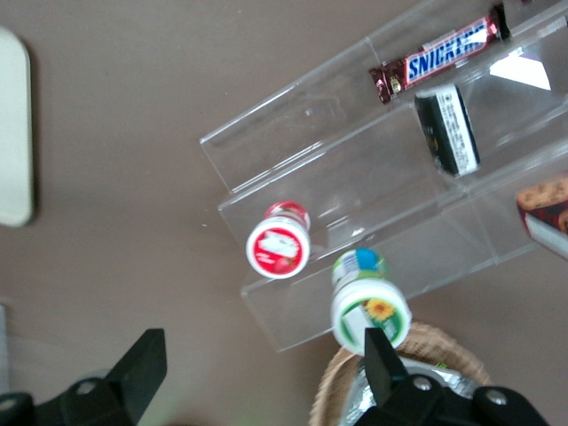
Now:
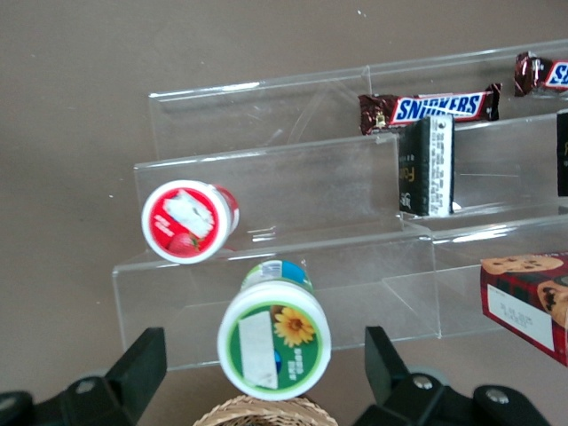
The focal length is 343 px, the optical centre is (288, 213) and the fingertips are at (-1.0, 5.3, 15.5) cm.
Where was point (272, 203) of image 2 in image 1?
[331, 197]
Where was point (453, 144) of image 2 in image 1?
[463, 107]
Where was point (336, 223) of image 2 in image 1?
[387, 193]
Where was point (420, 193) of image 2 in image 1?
[447, 159]
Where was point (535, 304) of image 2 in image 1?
[561, 231]
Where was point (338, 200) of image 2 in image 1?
[382, 175]
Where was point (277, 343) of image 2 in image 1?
[371, 322]
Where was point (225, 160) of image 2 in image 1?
[281, 178]
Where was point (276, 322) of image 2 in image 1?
[366, 311]
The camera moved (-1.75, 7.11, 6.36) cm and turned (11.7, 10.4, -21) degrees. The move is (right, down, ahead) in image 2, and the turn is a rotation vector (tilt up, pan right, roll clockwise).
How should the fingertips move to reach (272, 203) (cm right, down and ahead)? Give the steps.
Match in image 1: (331, 197)
Lens distortion: small
Corrected for the turn = (331, 197) rotated by (-11.7, -10.4, 21) degrees = (260, 271)
Shift in y = 271 - 203 = 68 px
Pixels from centre = 271 - 213 = 58 px
Depth = (focal length · move down - pixels from centre · move ahead) / shift = (343 · 7.11 - 58 · 6.36) / 68 = (2438.73 - 368.88) / 68 = 2069.85 / 68 = 30.4 cm
Right of the camera = (x - centre x) · depth / focal length = (272 - 288) · 30.4 / 343 = -1.4 cm
Down from the camera = (y - centre y) · depth / focal length = (203 - 213) · 30.4 / 343 = -0.9 cm
From the fingertips = (right, down, depth) - fingertips = (-1.4, -0.9, 30.4) - (-1.0, 5.3, 15.5) = (-0.4, -6.2, 14.9) cm
Would closing now pinch that exact spot? no
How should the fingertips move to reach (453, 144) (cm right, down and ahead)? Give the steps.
Match in image 1: (463, 107)
Lens distortion: small
Corrected for the turn = (463, 107) rotated by (-11.7, -10.4, 21) degrees = (400, 235)
Shift in y = 235 - 144 = 91 px
Pixels from centre = 235 - 213 = 22 px
Depth = (focal length · move down - pixels from centre · move ahead) / shift = (343 · 7.11 - 22 · 6.36) / 91 = (2438.73 - 139.92) / 91 = 2298.81 / 91 = 25.3 cm
Right of the camera ≈ 12.3 cm
Down from the camera ≈ -5.2 cm
From the fingertips = (right, down, depth) - fingertips = (12.3, -5.2, 25.3) - (-1.0, 5.3, 15.5) = (13.3, -10.5, 9.8) cm
Would closing now pinch that exact spot? no
